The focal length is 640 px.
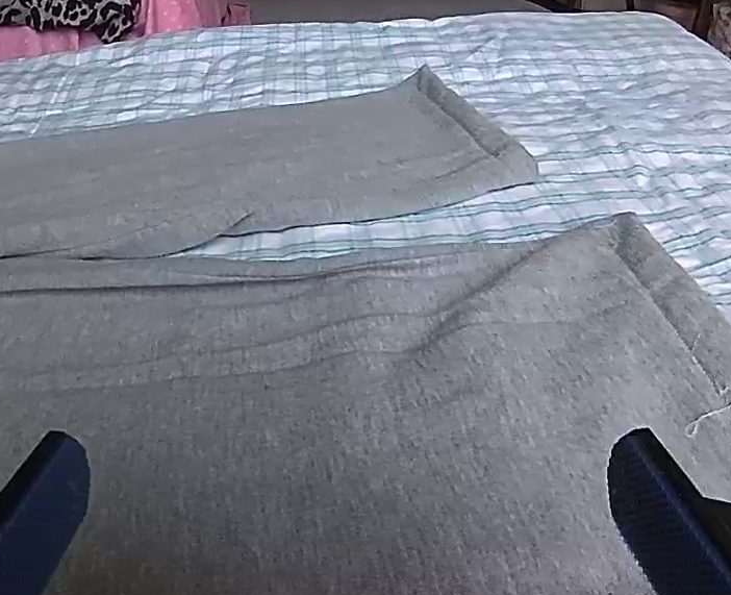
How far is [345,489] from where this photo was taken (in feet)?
0.668

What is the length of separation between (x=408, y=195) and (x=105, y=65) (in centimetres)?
48.7

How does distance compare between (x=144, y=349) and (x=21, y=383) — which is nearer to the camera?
(x=21, y=383)

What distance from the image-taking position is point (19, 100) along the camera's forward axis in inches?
25.28

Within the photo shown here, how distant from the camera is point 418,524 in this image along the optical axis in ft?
0.623

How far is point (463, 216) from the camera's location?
1.318ft

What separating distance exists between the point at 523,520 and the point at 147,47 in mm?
722

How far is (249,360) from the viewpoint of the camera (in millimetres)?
273

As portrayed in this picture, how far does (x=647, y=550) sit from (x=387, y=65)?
64.6 cm

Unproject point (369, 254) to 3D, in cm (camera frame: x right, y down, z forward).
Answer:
(0.2, -2.4, 36.3)

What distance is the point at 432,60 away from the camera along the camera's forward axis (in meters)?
0.669

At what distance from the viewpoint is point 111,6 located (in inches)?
39.66

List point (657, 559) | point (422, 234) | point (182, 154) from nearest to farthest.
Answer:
point (657, 559) → point (422, 234) → point (182, 154)

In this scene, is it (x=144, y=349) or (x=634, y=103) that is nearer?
(x=144, y=349)

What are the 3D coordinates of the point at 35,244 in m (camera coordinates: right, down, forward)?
(-0.199, -0.030, 0.351)

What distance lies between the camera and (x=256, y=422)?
23.3cm

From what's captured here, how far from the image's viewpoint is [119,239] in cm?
35.9

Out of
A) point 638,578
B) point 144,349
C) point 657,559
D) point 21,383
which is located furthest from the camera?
point 144,349

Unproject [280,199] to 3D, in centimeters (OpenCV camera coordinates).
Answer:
(-5.7, -6.5, 42.5)

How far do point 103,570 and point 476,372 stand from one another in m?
0.154

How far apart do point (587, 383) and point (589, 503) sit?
0.057m

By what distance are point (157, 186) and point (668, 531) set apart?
432mm
